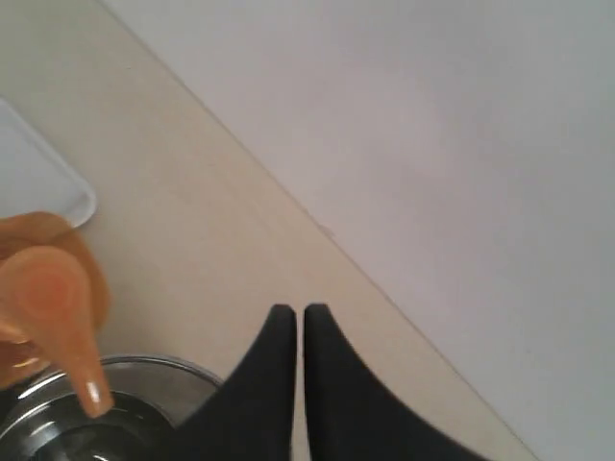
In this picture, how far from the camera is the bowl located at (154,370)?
0.357 metres

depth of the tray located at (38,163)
0.500 metres

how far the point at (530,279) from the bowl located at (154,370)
0.309 metres

